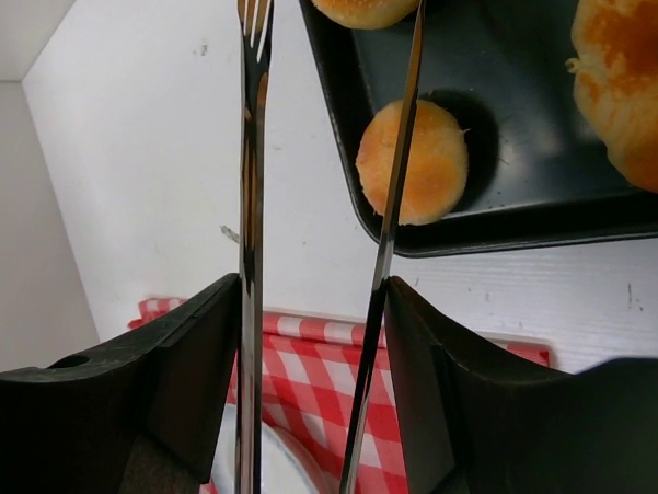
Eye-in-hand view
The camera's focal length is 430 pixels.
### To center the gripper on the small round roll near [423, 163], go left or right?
right

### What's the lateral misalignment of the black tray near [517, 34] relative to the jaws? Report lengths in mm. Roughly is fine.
right by 95mm

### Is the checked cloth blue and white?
No, the checked cloth is red and white.

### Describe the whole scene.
A dark tray holding golden-brown bread rolls sits on a white surface at the upper right. Below it is a red and white checked cloth with a white round dish partly on it. Two long metal gripper fingers with black mounts reach up from the bottom of the view, and one has a fork-like tip.

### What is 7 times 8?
It's 56.

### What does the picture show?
A gripper with two long metal fingers is held above a white surface with bread rolls on a dark tray and a red and white checked cloth.

